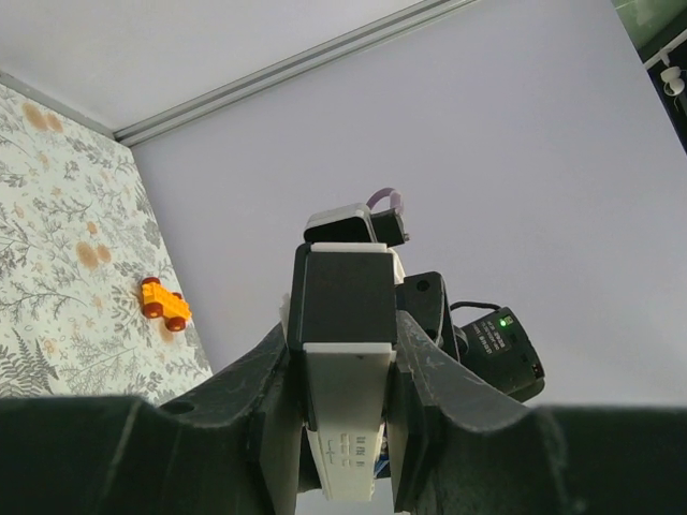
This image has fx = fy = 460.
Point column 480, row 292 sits 83 cm from the camera.
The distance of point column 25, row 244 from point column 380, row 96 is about 62 cm.
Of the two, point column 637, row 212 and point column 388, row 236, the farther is point column 637, row 212.
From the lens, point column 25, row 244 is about 52 cm away.
